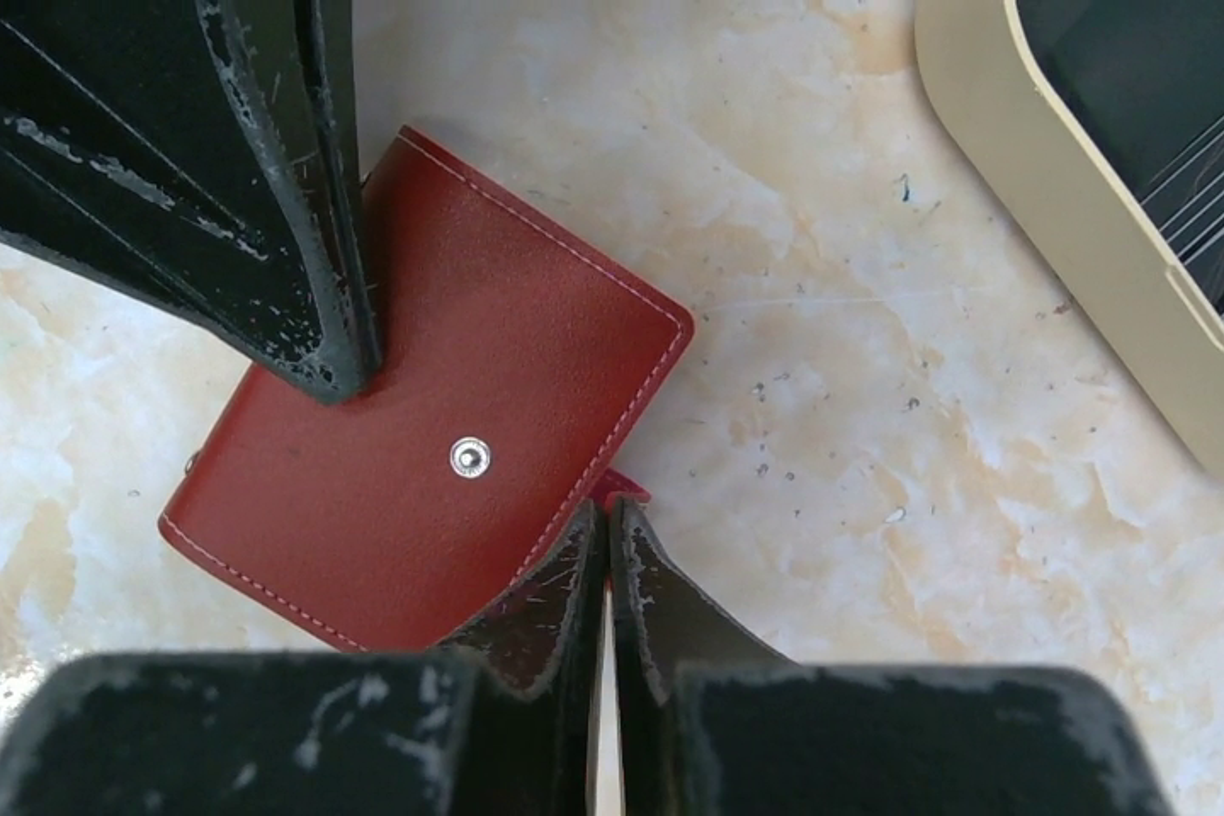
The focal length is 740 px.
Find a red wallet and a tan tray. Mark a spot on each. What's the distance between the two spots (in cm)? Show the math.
Red wallet: pixel (419, 459), depth ≈ 15.6 cm
Tan tray: pixel (1065, 255), depth ≈ 17.2 cm
Difference across the image ≈ 15.5 cm
Depth difference = 17.2 − 15.6 = 1.6 cm
Distance = √(difference across the image² + depth difference²) = √(15.5² + 1.6²) = 15.6 cm
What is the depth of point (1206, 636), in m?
0.21
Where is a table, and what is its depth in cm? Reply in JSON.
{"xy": [861, 425], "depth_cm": 19.1}
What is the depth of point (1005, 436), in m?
0.20
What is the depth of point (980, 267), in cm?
18.7
